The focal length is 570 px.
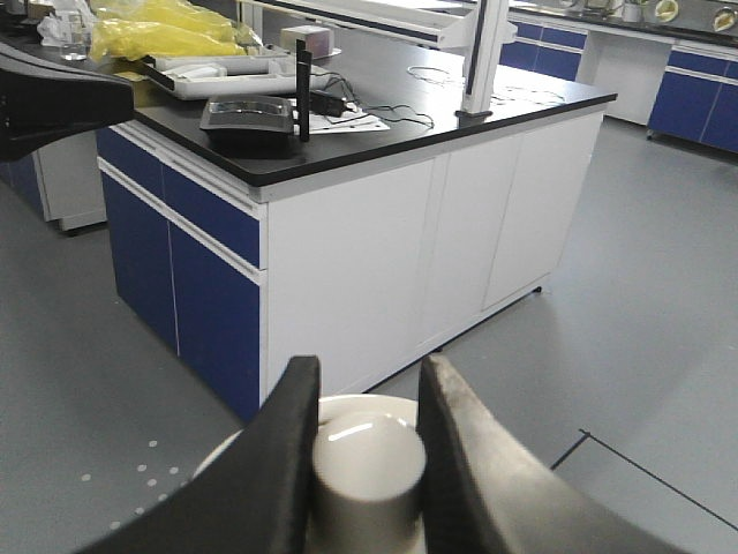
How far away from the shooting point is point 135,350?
1748 mm

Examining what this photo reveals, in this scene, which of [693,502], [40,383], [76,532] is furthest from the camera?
[40,383]

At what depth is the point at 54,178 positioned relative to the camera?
2.267m

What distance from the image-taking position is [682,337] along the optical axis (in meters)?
2.089

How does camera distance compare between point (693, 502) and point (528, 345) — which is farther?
point (528, 345)

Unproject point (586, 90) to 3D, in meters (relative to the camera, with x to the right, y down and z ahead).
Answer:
(0.735, -0.566, 1.943)

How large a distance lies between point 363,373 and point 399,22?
3.067ft

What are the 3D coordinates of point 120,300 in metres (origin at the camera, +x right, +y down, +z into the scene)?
(-0.855, 0.147, 1.983)

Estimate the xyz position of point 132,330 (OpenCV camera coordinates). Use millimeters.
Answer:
(-754, 232, 1834)

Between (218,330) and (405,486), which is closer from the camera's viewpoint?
(405,486)

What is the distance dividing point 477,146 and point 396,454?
148.8cm

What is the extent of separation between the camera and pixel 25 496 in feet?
4.185

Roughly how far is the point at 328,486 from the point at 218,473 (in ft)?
0.098

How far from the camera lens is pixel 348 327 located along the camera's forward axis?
4.762ft

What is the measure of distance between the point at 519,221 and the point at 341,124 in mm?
788

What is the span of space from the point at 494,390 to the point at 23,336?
1.447 meters

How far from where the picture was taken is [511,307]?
2.155 metres

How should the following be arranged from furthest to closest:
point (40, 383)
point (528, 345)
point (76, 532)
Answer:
point (528, 345)
point (40, 383)
point (76, 532)

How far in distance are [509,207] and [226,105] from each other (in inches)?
37.34

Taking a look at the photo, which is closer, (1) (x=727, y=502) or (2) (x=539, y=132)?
(1) (x=727, y=502)

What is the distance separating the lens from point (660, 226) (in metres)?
3.021

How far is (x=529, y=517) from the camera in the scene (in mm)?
65

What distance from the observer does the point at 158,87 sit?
5.089 feet
